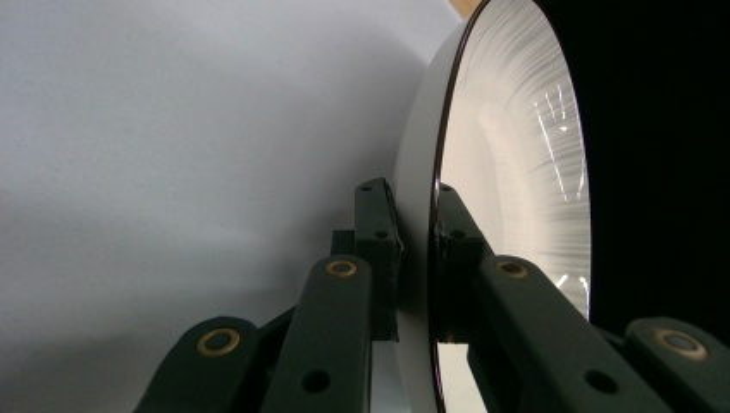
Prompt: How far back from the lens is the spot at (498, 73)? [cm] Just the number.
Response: 18.1

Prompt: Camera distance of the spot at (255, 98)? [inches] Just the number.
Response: 5.0

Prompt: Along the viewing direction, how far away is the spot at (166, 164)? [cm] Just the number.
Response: 10.6

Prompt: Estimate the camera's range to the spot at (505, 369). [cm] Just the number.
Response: 6.6

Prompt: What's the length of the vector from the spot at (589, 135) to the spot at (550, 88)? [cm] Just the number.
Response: 4.9

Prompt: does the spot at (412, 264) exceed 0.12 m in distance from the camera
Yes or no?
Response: No

